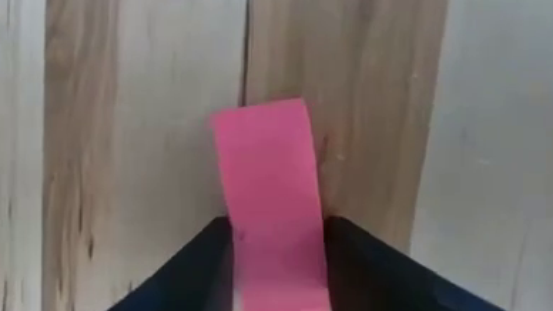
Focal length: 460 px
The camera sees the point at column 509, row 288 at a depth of 10 cm.
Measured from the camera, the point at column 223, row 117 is 9 cm away.
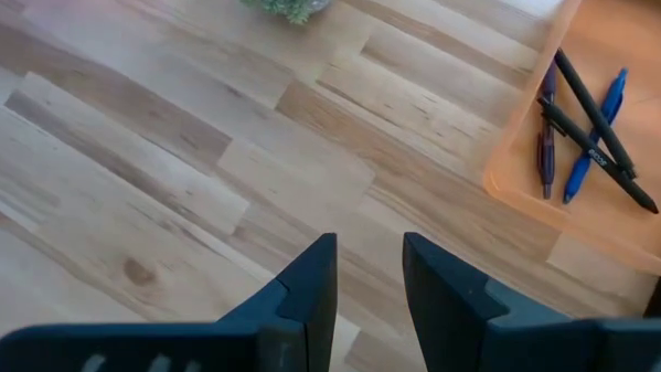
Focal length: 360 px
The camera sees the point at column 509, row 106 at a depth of 34 cm.
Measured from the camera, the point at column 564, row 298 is 30 cm away.
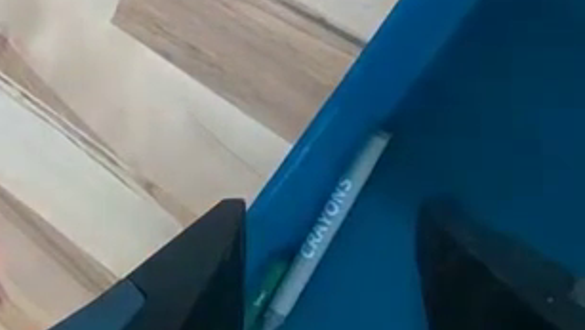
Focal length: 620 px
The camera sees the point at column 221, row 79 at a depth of 22 cm.
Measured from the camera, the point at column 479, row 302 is 8 cm away.
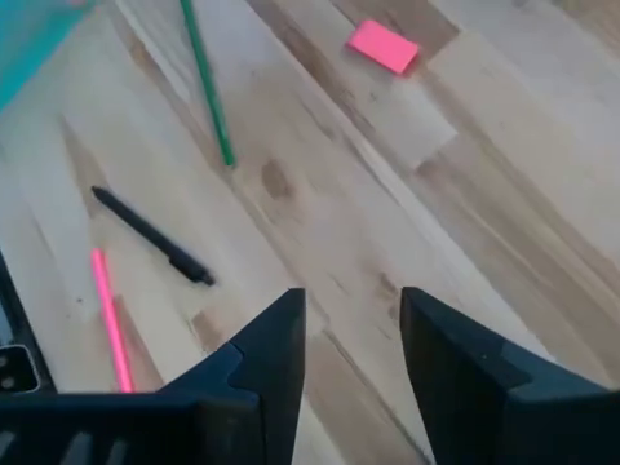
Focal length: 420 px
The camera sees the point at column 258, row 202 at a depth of 29 cm.
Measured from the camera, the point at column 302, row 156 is 29 cm away.
